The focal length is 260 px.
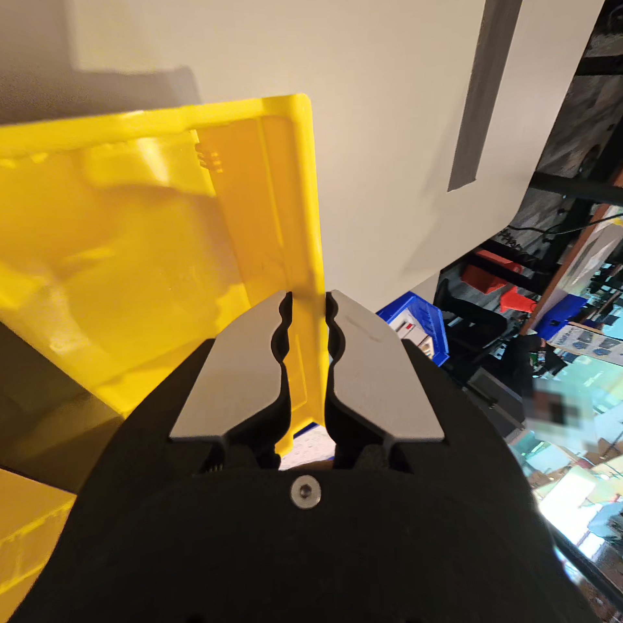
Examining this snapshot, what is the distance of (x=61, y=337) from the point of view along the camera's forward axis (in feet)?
0.55

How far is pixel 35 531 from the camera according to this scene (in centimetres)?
17.3

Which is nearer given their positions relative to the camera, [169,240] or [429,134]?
[169,240]

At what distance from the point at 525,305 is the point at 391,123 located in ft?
14.11

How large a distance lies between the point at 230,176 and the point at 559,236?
1.88m

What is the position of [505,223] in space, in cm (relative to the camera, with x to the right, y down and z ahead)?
(31.4, -14.2, 42.3)

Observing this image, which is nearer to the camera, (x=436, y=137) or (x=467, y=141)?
(x=436, y=137)

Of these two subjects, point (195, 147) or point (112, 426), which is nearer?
point (195, 147)

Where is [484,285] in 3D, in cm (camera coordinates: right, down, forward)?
(156.2, -23.6, 236.4)

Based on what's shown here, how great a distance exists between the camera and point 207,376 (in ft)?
0.26

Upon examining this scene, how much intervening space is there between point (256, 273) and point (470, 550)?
0.539 ft

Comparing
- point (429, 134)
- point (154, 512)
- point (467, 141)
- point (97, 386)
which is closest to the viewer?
point (154, 512)

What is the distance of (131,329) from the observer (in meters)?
0.19

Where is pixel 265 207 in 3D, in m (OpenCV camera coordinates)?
(-0.022, -0.051, 0.128)

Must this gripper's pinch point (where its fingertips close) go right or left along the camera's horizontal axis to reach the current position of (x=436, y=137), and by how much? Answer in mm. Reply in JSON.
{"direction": "right", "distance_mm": 118}

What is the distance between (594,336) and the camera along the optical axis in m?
1.88

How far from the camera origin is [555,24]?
0.24 metres

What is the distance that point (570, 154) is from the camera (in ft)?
7.63

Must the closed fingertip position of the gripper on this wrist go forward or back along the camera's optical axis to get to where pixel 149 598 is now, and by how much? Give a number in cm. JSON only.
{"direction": "back", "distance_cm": 10.6}

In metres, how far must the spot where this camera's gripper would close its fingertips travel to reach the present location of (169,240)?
0.10

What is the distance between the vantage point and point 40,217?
0.431 feet

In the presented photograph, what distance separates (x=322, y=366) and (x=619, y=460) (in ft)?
24.08

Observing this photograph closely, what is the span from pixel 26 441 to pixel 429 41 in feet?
1.31

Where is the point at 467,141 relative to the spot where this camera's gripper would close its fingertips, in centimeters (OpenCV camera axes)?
(16.1, -16.7, 12.4)

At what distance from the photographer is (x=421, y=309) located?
55.2 cm

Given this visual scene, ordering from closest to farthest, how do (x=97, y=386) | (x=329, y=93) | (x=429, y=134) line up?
1. (x=329, y=93)
2. (x=97, y=386)
3. (x=429, y=134)

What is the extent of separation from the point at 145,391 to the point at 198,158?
0.610 feet
